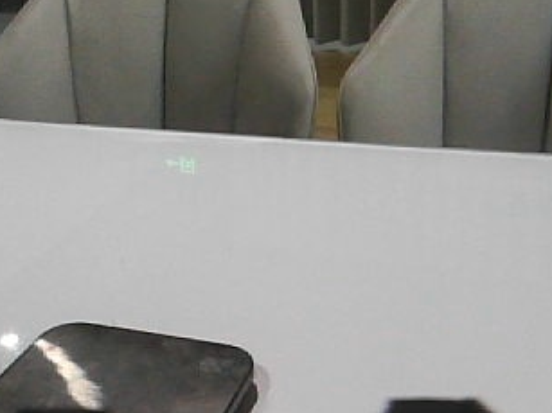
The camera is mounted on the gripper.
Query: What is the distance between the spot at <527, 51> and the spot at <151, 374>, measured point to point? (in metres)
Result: roughly 0.813 m
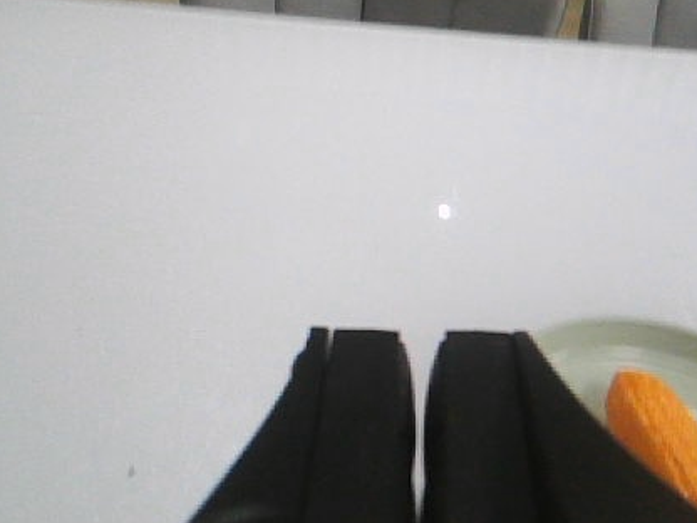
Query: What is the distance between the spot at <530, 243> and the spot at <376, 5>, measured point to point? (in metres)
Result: roughly 0.642 m
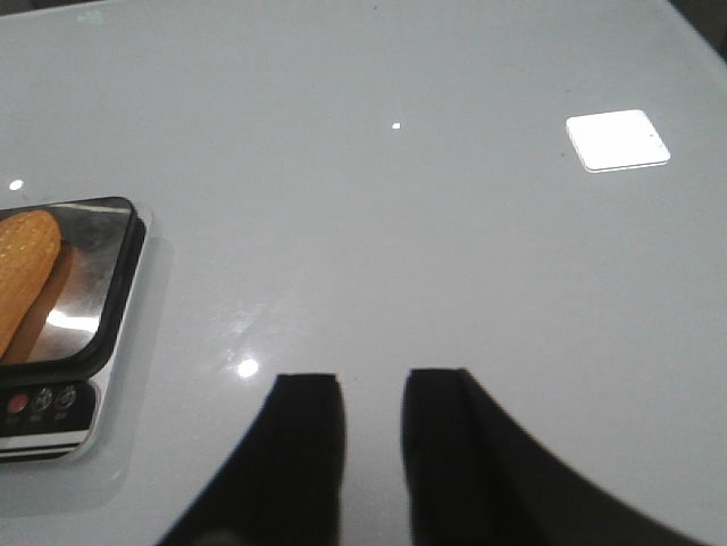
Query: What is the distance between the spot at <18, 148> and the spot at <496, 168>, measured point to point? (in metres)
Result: roughly 0.451 m
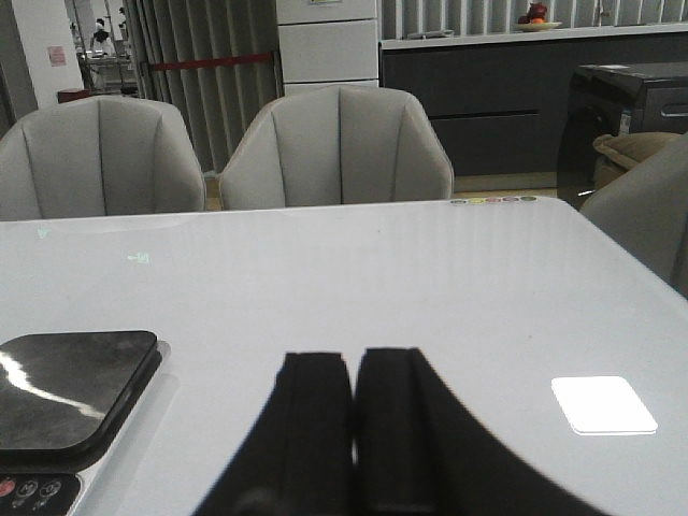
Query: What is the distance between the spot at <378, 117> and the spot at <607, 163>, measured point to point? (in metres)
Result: roughly 0.849 m
